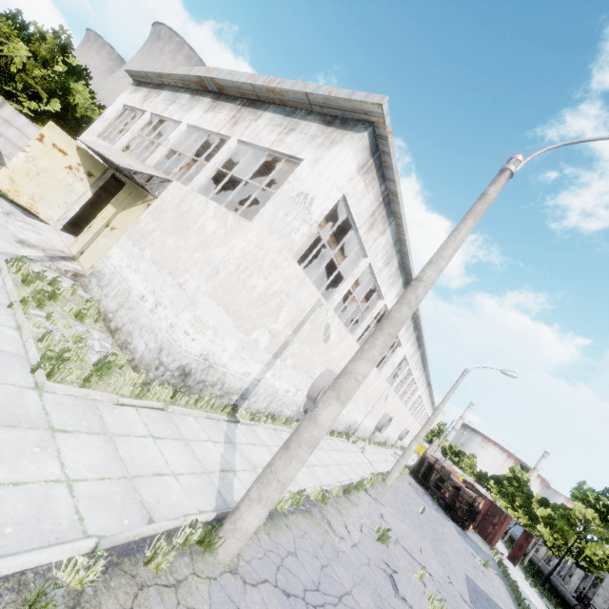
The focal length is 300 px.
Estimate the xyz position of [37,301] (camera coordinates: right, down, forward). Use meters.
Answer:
(-6.94, -0.09, 7.91)

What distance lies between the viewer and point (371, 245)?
40.8 feet

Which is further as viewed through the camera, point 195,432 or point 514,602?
point 514,602

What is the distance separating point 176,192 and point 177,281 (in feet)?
14.1

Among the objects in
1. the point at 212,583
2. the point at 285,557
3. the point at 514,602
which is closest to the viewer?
the point at 212,583

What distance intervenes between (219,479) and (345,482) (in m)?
7.94

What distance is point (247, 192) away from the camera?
2195cm

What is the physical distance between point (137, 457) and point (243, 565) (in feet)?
8.61

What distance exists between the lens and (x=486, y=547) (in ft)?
81.5

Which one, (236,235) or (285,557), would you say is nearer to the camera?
(285,557)

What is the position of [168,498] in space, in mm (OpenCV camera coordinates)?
(-2312, 3301, 5191)

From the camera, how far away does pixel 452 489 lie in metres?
26.5

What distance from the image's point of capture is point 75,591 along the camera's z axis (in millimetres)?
3201

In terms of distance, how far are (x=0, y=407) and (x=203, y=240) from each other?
647 cm

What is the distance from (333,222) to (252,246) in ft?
31.8

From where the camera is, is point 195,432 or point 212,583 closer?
point 212,583

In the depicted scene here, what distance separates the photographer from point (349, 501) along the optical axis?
11.5 metres

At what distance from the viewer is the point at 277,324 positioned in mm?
10500

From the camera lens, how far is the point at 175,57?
76.5m

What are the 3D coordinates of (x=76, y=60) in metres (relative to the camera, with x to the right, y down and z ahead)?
(-15.53, -16.63, 20.75)

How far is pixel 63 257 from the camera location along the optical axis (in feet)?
39.2

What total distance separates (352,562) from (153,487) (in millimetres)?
5683

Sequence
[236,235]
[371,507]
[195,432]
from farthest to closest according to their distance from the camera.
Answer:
[371,507] > [236,235] > [195,432]
